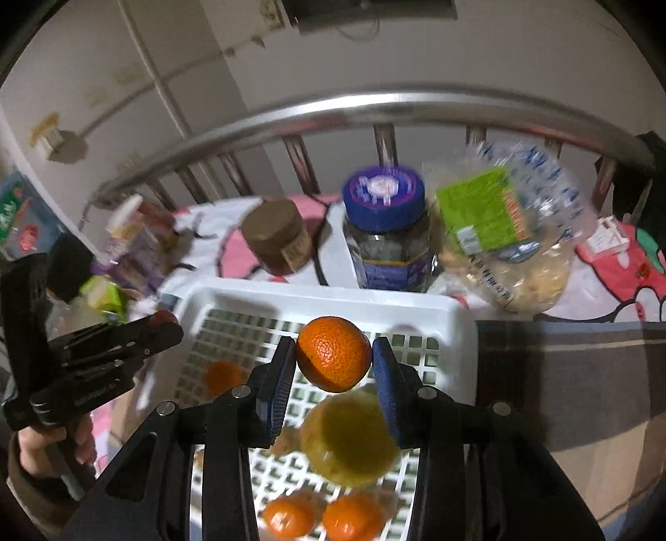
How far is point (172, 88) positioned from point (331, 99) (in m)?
1.100

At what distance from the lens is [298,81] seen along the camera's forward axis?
1.108 m

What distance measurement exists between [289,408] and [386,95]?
1.226ft

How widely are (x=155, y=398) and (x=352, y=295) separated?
25.1cm

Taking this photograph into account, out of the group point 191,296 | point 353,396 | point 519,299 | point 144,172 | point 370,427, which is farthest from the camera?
point 144,172

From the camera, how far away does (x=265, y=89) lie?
117.7 cm

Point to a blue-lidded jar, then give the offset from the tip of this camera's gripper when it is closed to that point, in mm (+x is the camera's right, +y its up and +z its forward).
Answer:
(384,224), offset (37, 73, 44)

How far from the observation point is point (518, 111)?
20.7 cm

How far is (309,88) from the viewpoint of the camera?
3.738 ft

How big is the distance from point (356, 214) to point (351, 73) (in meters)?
1.315

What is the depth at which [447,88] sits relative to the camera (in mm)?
237

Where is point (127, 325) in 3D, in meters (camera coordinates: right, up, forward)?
(-0.181, -0.042, 0.172)

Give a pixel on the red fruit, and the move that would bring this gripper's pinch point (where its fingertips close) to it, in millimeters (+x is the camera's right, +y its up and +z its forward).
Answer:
(162, 317), offset (-145, 3, 55)

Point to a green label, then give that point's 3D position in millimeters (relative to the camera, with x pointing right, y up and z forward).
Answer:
(507,232), at (141, 36, 167)

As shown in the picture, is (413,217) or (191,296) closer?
(413,217)

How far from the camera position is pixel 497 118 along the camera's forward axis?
0.228m

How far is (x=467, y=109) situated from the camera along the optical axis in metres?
0.236

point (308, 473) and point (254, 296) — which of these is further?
point (254, 296)

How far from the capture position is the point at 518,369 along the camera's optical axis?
17.6cm

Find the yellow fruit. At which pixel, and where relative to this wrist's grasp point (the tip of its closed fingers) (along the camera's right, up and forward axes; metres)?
(349, 441), offset (0.009, -0.054, -0.008)

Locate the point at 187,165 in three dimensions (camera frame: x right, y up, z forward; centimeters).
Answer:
(-29.6, 23.3, 43.3)
